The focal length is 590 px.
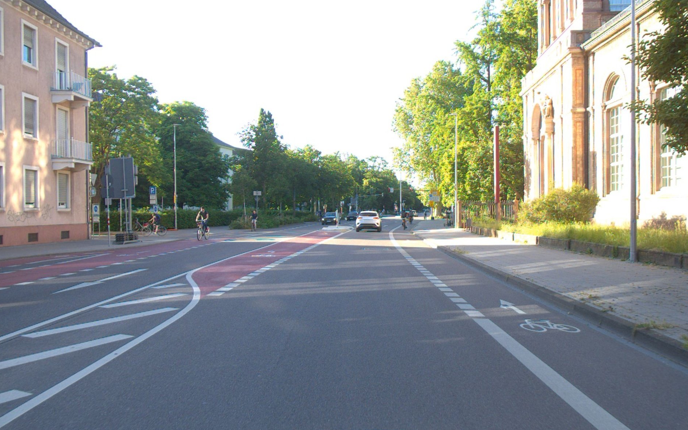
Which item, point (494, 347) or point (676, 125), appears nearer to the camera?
point (494, 347)

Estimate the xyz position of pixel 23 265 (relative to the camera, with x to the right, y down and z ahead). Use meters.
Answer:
(-10.39, 1.57, 19.20)

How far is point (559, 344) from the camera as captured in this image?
710 cm

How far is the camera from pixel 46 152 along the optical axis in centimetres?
3075

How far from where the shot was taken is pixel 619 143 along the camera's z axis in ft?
97.0

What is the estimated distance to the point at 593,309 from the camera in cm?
880

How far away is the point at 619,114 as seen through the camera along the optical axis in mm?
29424

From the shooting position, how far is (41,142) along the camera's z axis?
3029 cm

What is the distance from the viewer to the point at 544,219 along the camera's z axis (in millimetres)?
25540

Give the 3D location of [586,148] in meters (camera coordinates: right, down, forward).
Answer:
(13.34, -3.46, 32.36)

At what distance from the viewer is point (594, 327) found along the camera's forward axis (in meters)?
8.18

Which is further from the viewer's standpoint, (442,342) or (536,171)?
(536,171)

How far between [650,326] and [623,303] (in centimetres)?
178

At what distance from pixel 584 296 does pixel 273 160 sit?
182ft

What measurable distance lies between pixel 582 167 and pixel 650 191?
22.1 ft

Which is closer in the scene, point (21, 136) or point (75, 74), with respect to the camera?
point (21, 136)

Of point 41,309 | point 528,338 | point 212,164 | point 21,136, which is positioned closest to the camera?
point 528,338

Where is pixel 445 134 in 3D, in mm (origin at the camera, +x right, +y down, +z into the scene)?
(9410, -7114, 54561)

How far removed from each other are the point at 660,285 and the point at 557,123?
2683 centimetres

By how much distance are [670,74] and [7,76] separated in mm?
27796

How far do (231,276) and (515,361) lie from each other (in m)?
8.83

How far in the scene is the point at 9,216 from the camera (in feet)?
90.7

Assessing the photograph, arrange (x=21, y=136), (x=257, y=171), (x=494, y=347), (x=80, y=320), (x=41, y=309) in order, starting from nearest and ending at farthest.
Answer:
(x=494, y=347) → (x=80, y=320) → (x=41, y=309) → (x=21, y=136) → (x=257, y=171)
